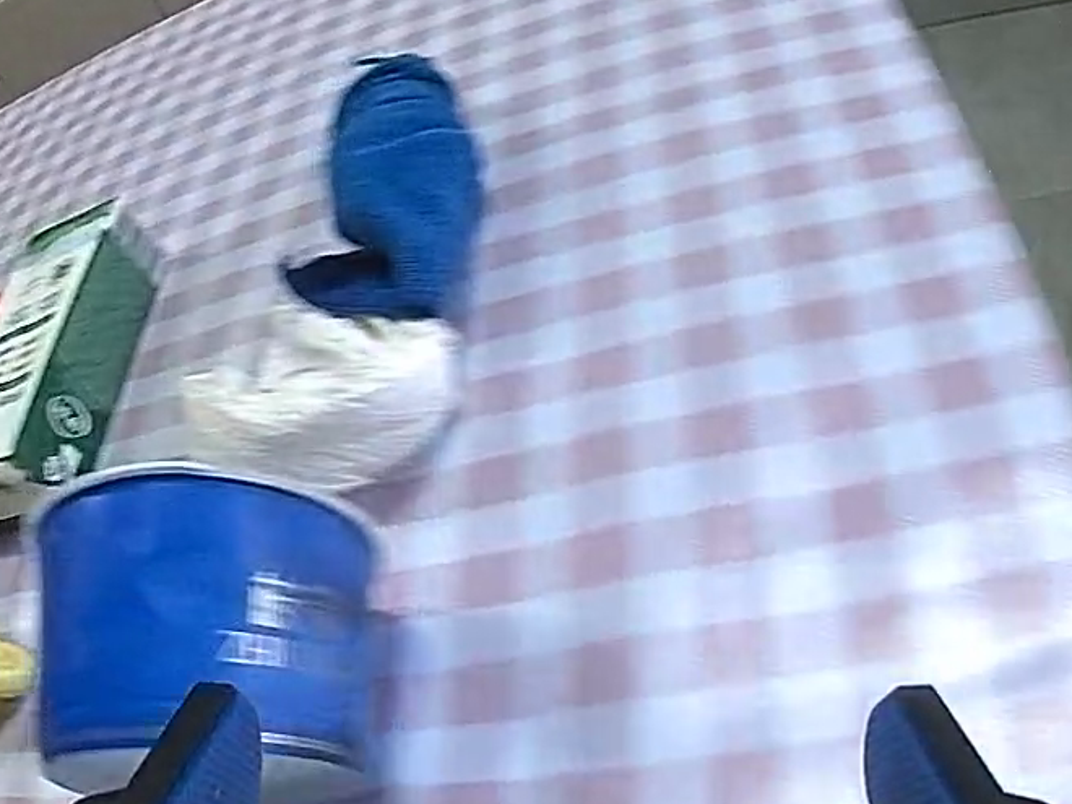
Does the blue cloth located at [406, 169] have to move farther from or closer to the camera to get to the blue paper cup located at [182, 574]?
closer

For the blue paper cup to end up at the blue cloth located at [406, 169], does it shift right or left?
right

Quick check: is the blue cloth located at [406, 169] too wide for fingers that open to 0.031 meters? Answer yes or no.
Yes

